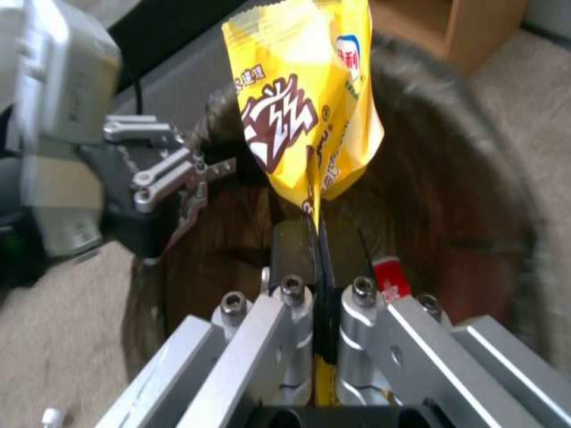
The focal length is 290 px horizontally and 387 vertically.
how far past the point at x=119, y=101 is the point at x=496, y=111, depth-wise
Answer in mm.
roughly 110 mm
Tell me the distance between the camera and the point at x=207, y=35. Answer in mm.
roughly 648 mm
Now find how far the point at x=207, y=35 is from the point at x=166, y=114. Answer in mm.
roughly 163 mm
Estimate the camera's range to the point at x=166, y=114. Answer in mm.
roughly 638 mm
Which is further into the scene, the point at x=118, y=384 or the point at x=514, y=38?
the point at x=514, y=38
